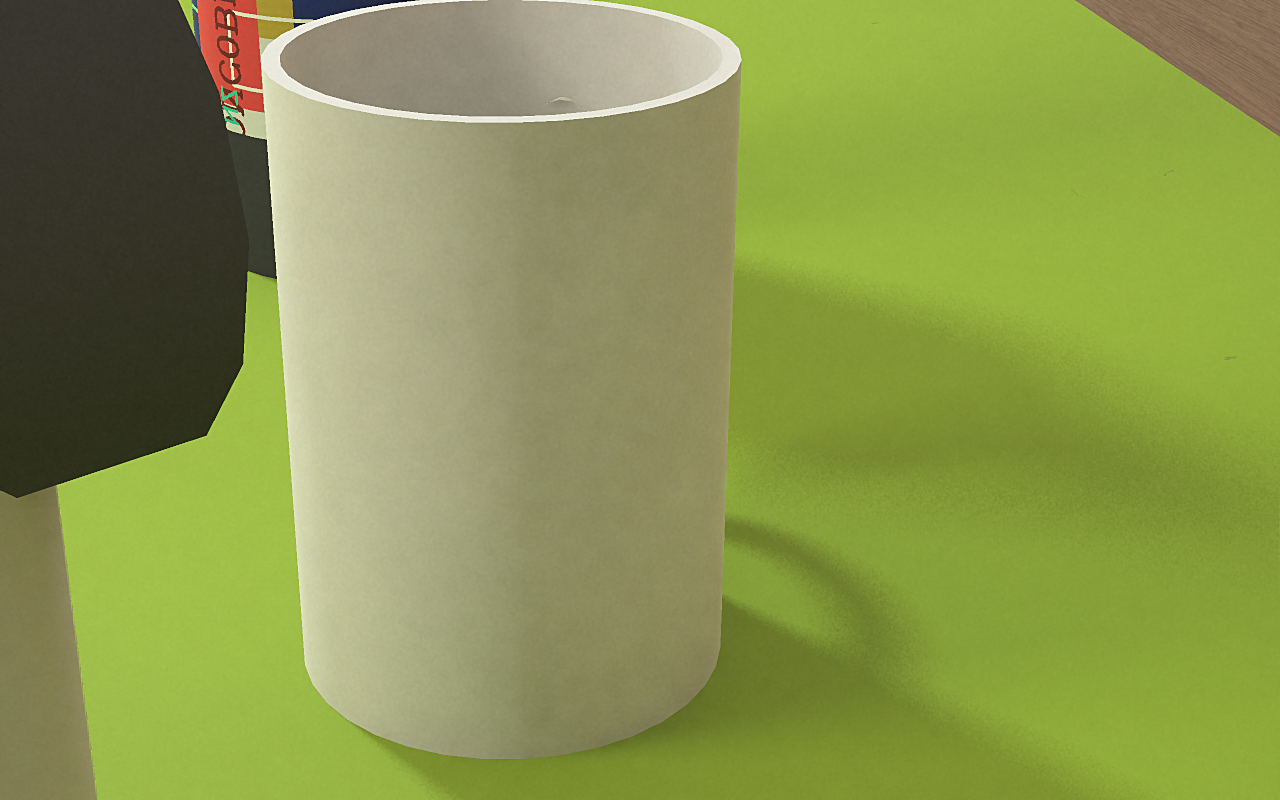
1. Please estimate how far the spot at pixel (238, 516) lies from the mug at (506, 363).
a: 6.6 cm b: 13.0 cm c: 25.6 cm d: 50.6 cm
b
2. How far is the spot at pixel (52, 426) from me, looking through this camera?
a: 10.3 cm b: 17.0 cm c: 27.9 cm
b
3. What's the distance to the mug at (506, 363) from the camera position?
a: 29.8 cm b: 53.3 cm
a
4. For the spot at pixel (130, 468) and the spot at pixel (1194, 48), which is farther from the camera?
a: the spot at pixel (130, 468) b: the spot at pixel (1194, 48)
b
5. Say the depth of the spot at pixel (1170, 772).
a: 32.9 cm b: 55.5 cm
a
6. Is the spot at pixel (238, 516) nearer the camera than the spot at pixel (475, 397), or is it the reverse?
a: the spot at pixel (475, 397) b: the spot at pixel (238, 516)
a
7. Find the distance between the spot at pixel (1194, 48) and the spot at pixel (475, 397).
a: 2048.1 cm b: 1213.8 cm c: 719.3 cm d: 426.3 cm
d
